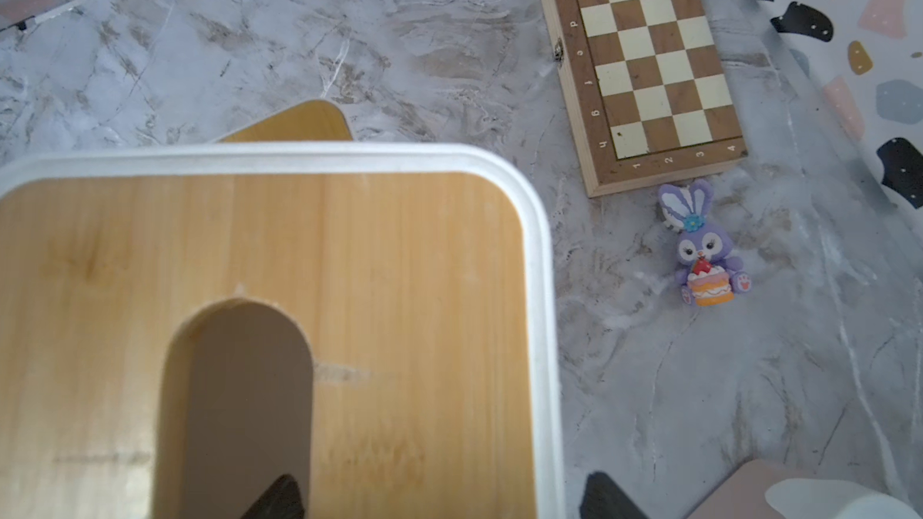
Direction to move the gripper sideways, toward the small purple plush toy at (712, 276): right.
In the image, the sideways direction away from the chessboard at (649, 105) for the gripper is left.
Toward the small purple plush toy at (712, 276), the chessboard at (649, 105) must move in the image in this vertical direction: down.
